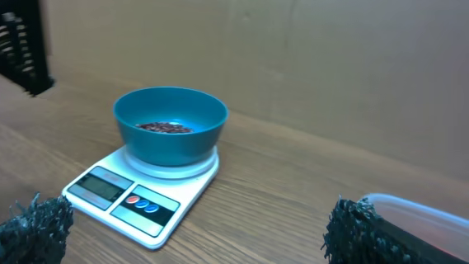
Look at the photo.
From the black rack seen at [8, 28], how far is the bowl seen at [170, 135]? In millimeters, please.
Best guess: 192 mm.
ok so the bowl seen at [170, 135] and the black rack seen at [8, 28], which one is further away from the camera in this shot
The bowl is further away.
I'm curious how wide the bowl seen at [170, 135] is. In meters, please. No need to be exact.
I'd say 0.14 m.
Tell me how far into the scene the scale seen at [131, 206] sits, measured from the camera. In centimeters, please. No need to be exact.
That's 32 cm.
